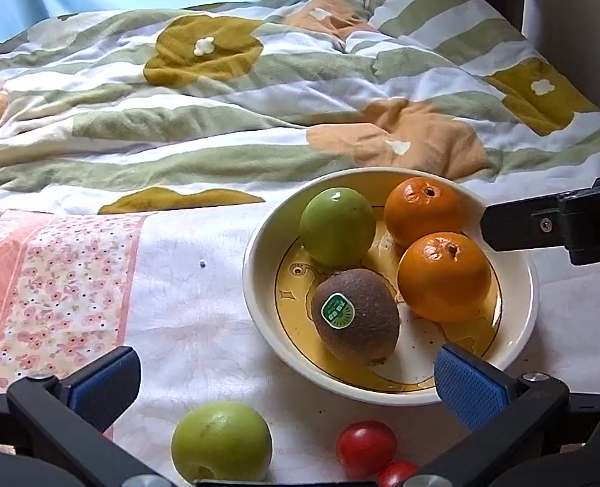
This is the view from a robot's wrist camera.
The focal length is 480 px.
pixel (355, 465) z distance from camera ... 0.238 meters
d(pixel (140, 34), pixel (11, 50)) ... 0.494 meters
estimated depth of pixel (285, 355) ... 0.268 meters
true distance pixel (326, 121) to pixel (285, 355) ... 0.608 meters
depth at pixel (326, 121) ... 0.808 meters
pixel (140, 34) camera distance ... 0.997 meters
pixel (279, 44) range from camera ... 0.868 meters
